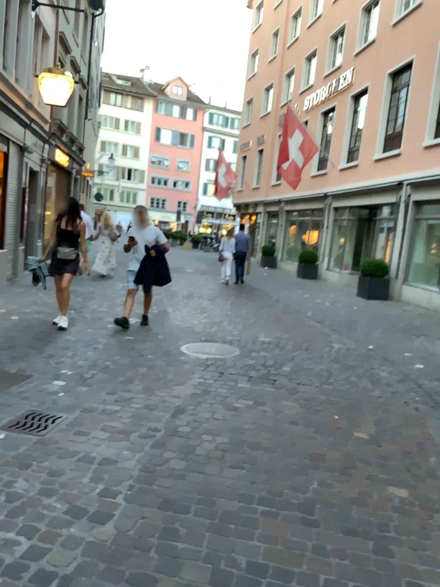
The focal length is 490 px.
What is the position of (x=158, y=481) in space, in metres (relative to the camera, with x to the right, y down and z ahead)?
(-0.32, 1.03, 2.61)

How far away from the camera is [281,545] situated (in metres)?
2.17

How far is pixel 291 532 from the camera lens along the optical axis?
89.8 inches

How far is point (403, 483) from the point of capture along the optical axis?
2.90m

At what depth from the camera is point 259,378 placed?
191 inches

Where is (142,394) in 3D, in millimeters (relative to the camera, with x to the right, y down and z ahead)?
(-626, 871, 3992)

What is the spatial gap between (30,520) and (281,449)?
1.59 meters

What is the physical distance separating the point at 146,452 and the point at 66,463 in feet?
1.54

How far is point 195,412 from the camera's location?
12.1 ft

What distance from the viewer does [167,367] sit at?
489 centimetres

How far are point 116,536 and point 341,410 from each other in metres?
2.41

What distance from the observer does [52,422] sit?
129 inches

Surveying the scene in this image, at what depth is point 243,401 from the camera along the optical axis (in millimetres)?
4074

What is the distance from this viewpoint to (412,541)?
2334mm

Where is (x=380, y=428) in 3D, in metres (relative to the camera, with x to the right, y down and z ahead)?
(1.22, 1.08, 3.73)

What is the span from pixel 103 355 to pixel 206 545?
3.11m
